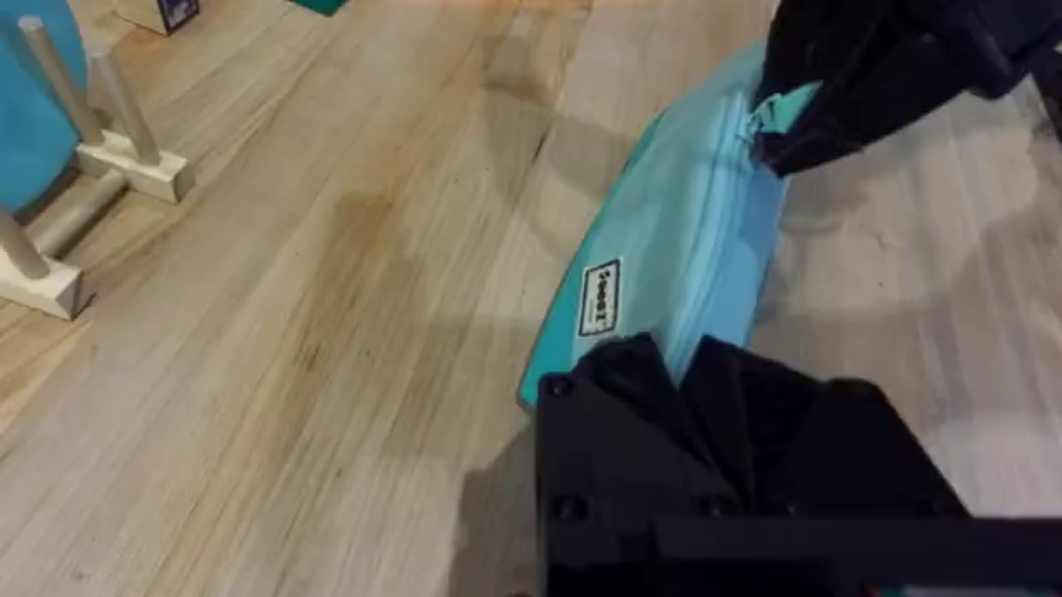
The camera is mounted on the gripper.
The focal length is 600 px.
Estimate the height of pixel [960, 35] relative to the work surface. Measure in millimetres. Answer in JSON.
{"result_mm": 166}
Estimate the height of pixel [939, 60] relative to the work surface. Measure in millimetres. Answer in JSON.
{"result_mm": 158}
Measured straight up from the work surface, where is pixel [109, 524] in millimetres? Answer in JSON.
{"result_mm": 0}
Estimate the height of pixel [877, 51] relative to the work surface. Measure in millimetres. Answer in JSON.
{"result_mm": 148}
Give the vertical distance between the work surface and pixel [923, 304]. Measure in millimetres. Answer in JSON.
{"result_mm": 0}
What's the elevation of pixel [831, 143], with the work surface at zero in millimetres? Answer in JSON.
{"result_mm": 123}
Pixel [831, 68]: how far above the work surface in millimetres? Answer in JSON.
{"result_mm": 136}
